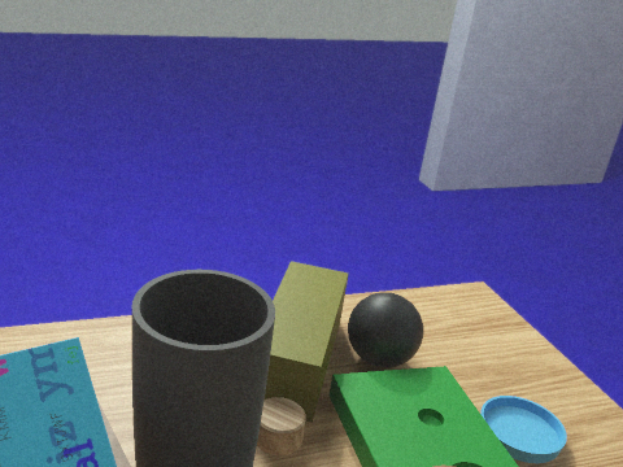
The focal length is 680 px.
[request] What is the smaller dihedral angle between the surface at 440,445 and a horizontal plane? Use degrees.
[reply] 0
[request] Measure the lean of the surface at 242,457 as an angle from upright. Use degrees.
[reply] 3
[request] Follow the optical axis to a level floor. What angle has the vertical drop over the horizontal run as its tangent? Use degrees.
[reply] 27
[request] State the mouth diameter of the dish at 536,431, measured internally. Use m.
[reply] 0.050
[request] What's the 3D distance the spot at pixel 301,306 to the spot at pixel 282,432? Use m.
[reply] 0.102
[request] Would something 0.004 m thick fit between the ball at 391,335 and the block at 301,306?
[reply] Yes
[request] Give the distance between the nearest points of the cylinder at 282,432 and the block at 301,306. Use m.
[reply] 0.005
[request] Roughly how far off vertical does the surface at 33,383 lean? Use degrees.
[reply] 58
